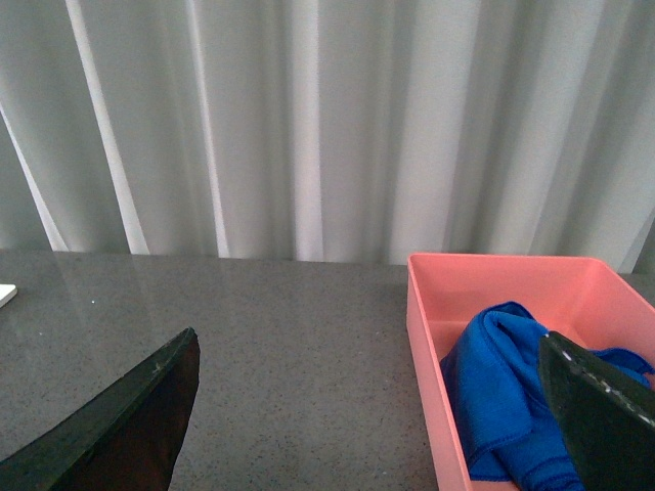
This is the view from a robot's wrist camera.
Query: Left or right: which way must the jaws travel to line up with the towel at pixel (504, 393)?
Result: right
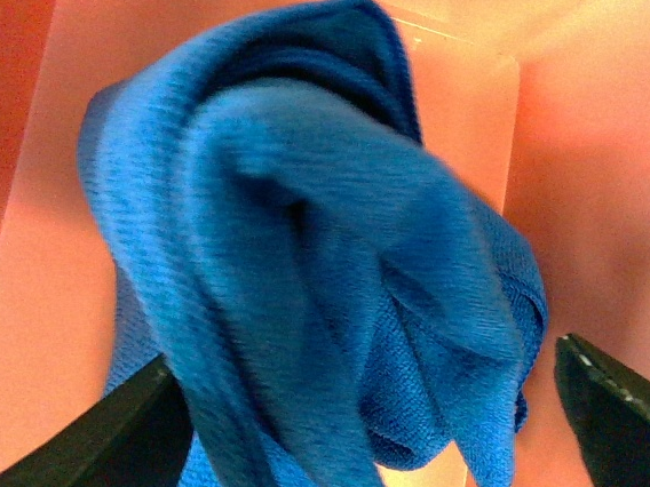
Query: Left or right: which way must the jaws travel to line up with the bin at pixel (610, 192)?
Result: right
